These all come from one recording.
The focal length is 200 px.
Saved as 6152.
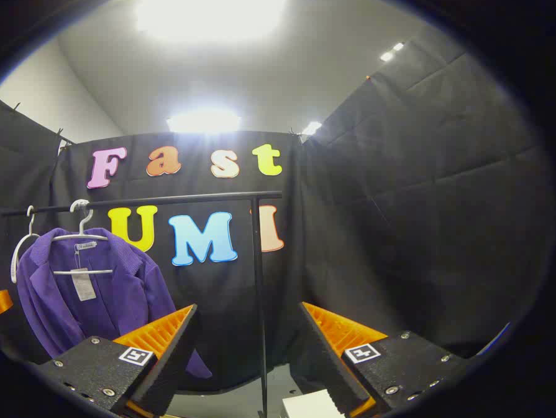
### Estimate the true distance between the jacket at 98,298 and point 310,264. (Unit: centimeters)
around 106.2 centimetres

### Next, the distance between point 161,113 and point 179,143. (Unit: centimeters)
around 245.5 centimetres

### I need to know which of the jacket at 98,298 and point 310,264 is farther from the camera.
point 310,264

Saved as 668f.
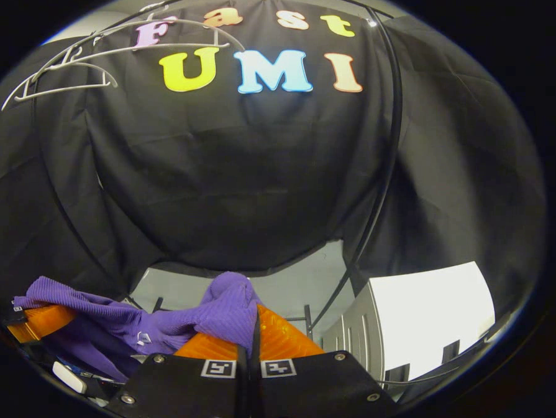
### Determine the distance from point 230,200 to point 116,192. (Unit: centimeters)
around 73.6 centimetres

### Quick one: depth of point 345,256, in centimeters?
around 133.4 centimetres

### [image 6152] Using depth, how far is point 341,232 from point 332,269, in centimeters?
around 23.0 centimetres

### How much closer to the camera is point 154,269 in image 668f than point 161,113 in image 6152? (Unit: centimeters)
169.0 centimetres

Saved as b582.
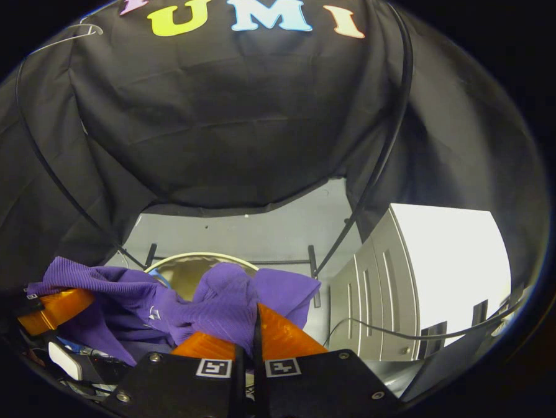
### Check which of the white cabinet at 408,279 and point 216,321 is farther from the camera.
the white cabinet at 408,279

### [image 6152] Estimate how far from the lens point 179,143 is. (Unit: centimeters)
around 127.8 centimetres

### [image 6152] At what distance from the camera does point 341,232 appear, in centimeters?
around 102.8 centimetres

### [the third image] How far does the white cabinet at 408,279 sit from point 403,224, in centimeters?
around 13.3 centimetres

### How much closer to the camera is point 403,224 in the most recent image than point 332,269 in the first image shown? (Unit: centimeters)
65.3 centimetres

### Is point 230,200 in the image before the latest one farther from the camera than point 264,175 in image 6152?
no

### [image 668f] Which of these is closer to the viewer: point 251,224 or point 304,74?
point 304,74

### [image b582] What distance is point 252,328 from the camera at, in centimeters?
around 10.5 centimetres

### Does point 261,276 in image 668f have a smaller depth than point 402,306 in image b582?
no

